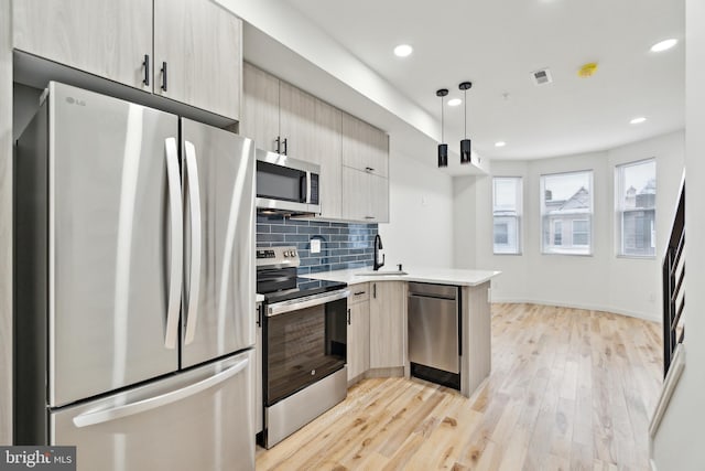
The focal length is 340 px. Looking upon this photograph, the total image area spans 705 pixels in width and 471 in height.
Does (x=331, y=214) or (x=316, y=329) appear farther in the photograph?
(x=331, y=214)

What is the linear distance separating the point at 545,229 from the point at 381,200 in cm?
421

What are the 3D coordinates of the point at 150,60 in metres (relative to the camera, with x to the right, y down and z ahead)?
(-0.83, -0.72, 1.38)

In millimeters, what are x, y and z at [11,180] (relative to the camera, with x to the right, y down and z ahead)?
(-1115, -180, 1104)

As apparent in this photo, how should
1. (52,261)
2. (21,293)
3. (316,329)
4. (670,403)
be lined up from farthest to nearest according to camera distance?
(316,329), (670,403), (21,293), (52,261)

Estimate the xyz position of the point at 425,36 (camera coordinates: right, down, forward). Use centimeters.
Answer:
(53, -144, 246)

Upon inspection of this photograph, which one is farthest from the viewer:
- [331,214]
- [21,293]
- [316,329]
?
[331,214]

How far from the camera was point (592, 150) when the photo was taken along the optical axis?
5.62 metres

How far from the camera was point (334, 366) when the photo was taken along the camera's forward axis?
250cm

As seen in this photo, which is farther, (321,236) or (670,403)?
(321,236)

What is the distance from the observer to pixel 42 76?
1283 mm

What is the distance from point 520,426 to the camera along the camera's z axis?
224cm

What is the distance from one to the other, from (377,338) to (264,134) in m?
1.89

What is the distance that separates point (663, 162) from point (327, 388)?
18.1ft

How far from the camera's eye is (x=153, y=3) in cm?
140

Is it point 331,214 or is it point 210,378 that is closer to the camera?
point 210,378

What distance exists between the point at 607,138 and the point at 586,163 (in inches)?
36.1

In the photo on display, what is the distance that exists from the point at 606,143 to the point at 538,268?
2318 mm

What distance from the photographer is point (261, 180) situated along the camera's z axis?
221 centimetres

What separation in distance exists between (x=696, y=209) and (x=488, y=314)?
1910 mm

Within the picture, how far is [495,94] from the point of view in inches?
133

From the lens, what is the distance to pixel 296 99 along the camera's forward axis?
2.58 meters

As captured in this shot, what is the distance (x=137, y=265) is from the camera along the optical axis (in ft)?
4.09
